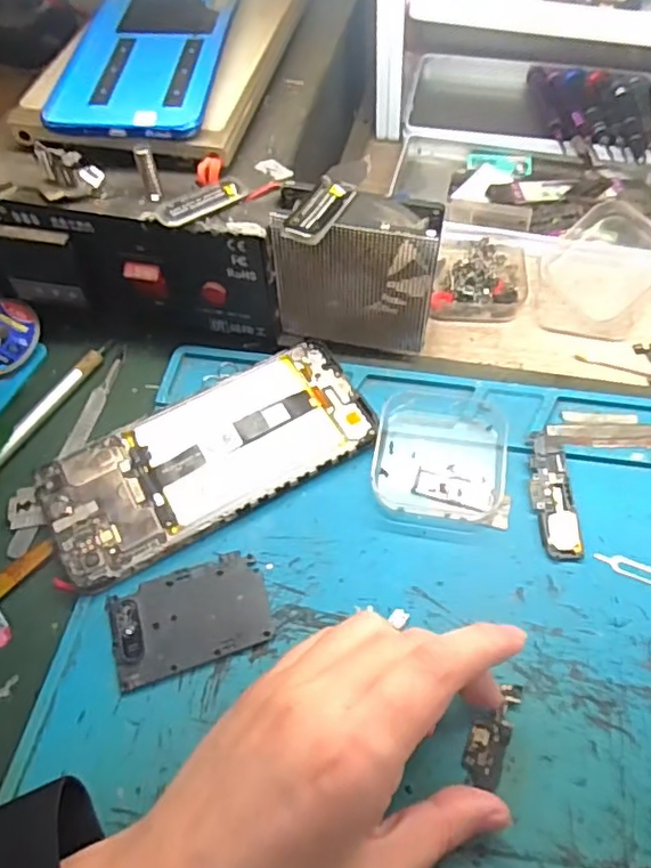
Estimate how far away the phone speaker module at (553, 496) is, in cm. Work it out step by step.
Edge pixels: (538, 432), (566, 561)
Real size parallel to the image plane: about 6.4 cm
Size in pixels = sqrt((566 - 538)^2 + (561 - 432)^2) = 132 px
Focal length: about 650 px
Distance = focal length * real size / size in pixels = 650 * 6.4 / 132 = 31.5 cm
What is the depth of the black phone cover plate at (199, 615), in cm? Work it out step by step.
Edge pixels: (111, 646), (267, 590)
Real size parallel to the image plane: about 7.2 cm
Size in pixels = sqrt((267 - 111)^2 + (646 - 590)^2) = 166 px
Distance = focal length * real size / size in pixels = 650 * 7.2 / 166 = 28.2 cm
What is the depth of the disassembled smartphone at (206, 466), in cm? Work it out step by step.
Edge pixels: (51, 542), (353, 386)
Real size parallel to the image plane: about 16.8 cm
Size in pixels = sqrt((353 - 51)^2 + (542 - 386)^2) = 340 px
Distance = focal length * real size / size in pixels = 650 * 16.8 / 340 = 32.1 cm
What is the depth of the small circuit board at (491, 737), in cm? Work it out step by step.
Edge pixels: (503, 684), (475, 787)
Real size parallel to the image plane: about 4.3 cm
Size in pixels = sqrt((503 - 475)^2 + (787 - 684)^2) = 107 px
Distance = focal length * real size / size in pixels = 650 * 4.3 / 107 = 26.1 cm
